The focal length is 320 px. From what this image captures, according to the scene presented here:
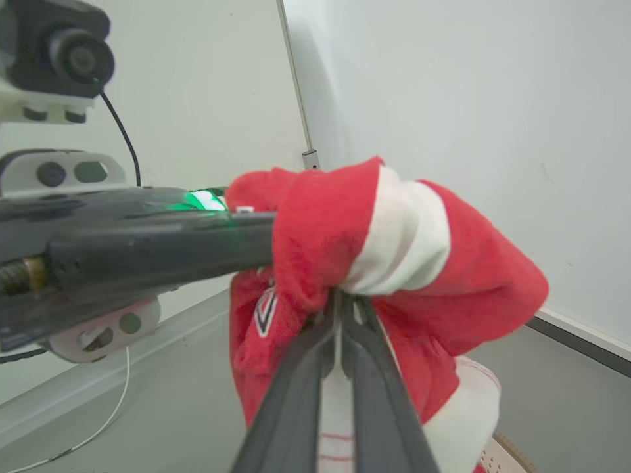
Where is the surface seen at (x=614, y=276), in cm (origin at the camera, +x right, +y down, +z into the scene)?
(52.4, 6.8, 50.5)

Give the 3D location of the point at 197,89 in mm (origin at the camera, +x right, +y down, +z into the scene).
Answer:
(-246, -306, 715)

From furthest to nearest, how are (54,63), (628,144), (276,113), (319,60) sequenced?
(319,60) > (276,113) > (628,144) > (54,63)

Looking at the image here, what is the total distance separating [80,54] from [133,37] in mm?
655

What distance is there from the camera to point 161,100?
2.214 ft

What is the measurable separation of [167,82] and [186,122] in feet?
0.257

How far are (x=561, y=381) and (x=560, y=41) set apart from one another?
1.994 ft

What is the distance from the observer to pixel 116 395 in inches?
27.12

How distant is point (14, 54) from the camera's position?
0.346 ft

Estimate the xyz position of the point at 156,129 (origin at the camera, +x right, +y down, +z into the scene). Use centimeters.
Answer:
(-31.4, -21.1, 67.9)

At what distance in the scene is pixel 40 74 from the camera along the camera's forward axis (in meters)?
0.110

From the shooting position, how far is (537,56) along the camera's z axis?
50.2 centimetres

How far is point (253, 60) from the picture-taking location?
764 mm

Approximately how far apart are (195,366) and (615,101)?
896 mm

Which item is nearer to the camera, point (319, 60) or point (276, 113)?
point (276, 113)

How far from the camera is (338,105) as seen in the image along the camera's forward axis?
41.54 inches

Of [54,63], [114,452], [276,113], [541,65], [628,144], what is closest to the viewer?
[54,63]

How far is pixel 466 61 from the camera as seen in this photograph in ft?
2.039

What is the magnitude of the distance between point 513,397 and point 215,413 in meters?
0.575

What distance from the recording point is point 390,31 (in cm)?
76.5

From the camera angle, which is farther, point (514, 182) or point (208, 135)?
point (208, 135)

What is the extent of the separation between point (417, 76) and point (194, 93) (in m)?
0.491

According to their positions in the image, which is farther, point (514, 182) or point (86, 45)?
point (514, 182)
